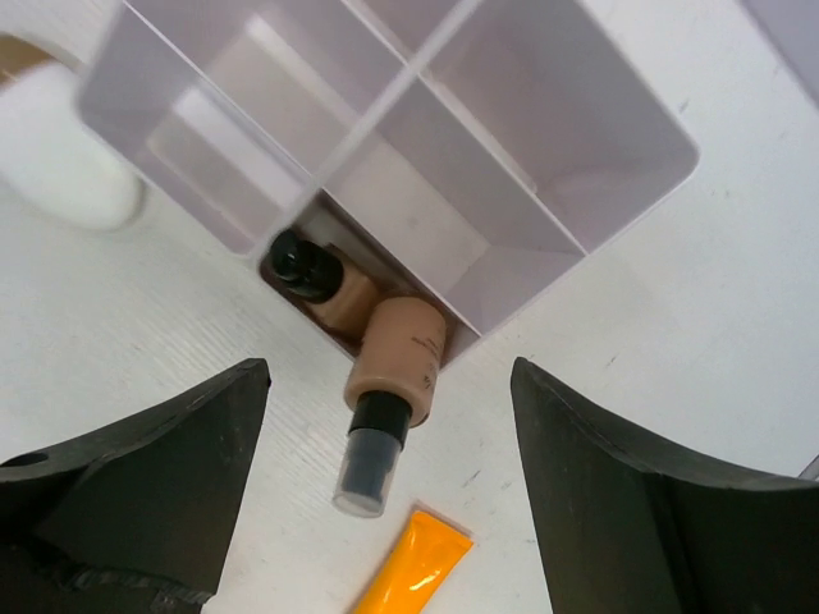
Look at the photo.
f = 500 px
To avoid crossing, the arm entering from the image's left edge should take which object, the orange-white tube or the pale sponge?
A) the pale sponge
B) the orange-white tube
A
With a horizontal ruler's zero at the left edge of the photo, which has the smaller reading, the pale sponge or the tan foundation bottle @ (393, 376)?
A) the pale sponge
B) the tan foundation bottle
A
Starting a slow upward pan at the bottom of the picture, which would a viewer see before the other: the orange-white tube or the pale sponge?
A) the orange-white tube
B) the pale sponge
A
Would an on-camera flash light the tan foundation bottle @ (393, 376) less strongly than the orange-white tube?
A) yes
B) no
B
